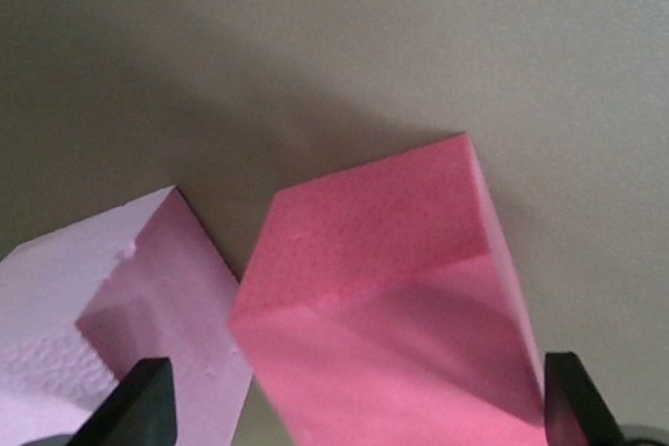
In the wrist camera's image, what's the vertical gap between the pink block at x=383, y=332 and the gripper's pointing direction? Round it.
Up: 2 centimetres
